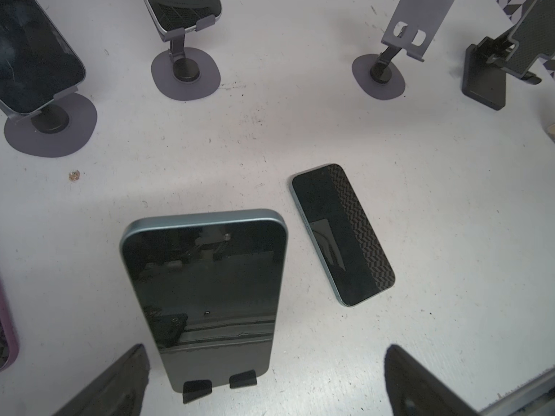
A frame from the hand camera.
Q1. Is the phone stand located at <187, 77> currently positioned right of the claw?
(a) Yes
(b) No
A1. (b) No

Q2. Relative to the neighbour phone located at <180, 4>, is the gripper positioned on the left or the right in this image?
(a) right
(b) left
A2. (a) right

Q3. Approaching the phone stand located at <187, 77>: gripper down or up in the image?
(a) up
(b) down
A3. (a) up

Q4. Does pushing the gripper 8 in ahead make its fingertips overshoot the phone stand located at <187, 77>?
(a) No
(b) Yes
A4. (a) No

